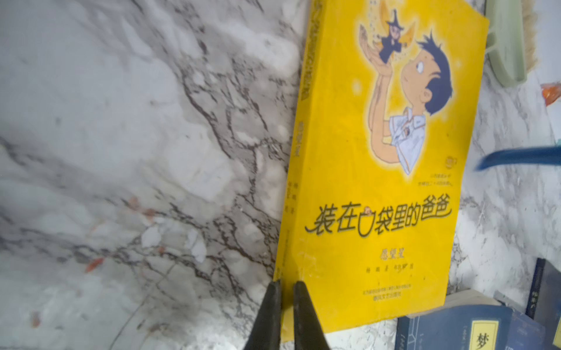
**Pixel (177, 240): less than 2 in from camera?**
no

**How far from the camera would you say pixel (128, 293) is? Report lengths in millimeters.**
77 mm.

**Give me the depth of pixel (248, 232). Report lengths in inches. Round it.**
4 in from the camera.

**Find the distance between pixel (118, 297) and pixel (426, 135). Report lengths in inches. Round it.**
approx 7 in

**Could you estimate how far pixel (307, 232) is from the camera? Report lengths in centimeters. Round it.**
10 cm, roughly.

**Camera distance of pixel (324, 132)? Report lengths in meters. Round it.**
About 0.10 m from the camera.

